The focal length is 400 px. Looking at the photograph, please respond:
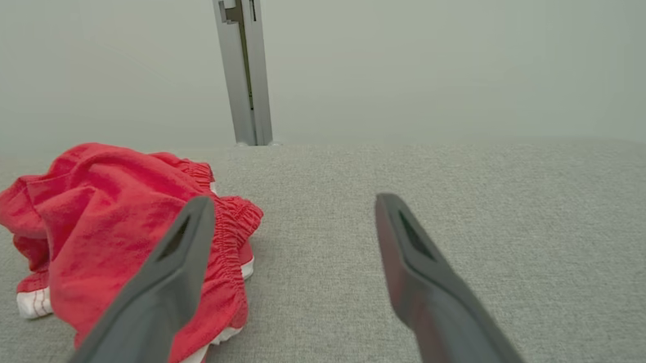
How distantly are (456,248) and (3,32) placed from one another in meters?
0.857

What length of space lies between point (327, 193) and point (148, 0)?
0.531 m

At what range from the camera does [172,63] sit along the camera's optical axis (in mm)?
715

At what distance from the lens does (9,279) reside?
0.271m

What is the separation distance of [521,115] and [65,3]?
0.832m

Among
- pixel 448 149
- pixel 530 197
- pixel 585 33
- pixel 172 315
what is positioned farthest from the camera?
pixel 585 33

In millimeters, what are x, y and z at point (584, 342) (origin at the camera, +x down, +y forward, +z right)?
(88, 236, 143)

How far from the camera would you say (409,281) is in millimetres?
87

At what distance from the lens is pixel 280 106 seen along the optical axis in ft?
2.488

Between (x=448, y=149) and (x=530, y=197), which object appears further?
(x=448, y=149)

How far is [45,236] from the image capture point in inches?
8.65

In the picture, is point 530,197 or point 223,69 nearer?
point 530,197

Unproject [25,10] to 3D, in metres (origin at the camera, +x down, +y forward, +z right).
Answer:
(-0.311, 0.666, -0.536)

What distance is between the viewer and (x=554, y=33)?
681 millimetres

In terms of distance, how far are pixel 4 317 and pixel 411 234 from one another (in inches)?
11.10

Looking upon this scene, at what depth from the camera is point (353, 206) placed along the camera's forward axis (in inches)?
13.59

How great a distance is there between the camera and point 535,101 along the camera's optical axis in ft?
2.424

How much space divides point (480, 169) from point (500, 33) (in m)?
0.384

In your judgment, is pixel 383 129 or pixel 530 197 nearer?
pixel 530 197

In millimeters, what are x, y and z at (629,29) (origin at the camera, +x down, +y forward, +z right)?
(-241, 674, 483)

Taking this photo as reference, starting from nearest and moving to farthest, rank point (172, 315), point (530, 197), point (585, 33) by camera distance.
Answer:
point (172, 315), point (530, 197), point (585, 33)

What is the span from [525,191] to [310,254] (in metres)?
0.203

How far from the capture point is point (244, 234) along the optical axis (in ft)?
0.841
